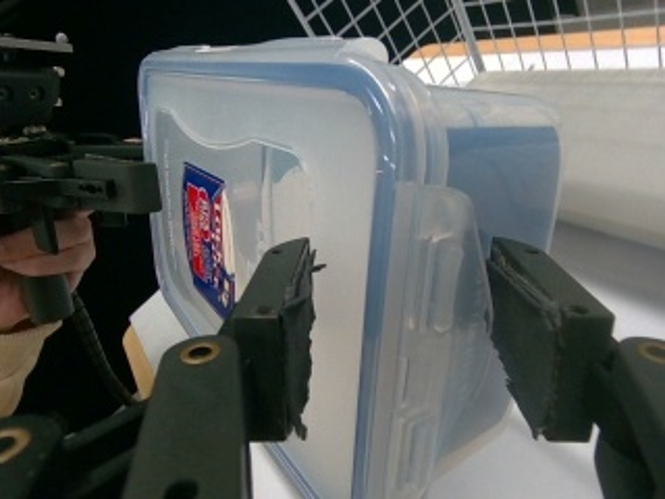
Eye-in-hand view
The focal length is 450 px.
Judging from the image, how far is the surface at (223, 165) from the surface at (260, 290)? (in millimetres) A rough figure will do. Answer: around 120 millimeters
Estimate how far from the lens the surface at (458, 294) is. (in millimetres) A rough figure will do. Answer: around 92 millimeters
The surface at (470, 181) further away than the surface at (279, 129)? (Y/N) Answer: N
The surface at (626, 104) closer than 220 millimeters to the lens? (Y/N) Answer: N
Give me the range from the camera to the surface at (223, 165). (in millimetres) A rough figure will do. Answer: around 182 millimeters
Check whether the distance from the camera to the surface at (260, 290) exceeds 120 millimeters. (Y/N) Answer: N
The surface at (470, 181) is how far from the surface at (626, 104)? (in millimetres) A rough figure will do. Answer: around 310 millimeters
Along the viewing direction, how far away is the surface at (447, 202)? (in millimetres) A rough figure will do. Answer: around 83 millimeters
